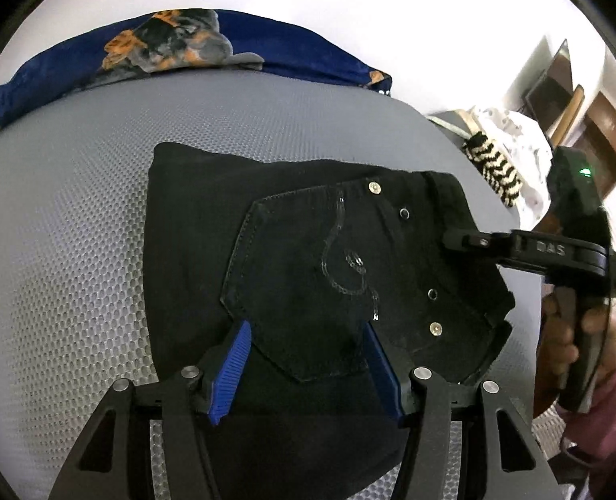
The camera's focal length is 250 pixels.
| the black-and-white striped cloth located at column 493, row 165 to the black pants located at column 304, row 270 straight line (meters) | 0.841 |
| camera depth of the black-and-white striped cloth located at column 493, row 165 (meters) | 0.618 |
| range to pixel column 251, row 241 (meters) | 0.130 |
| foreground pick, pixel column 304, row 135 vs the black pants located at column 304, row 270 | black pants located at column 304, row 270 |
| spatial distance pixel column 358, row 300 to pixel column 251, row 241 (meters) | 0.069 |
| more distant: pixel column 280, row 113 or pixel column 358, row 300 | pixel column 280, row 113 |
| pixel column 304, row 135 to pixel column 301, row 326 dist (meters) | 0.235 |
| nearer of pixel column 301, row 326 and pixel column 429, row 334 | pixel column 301, row 326 |
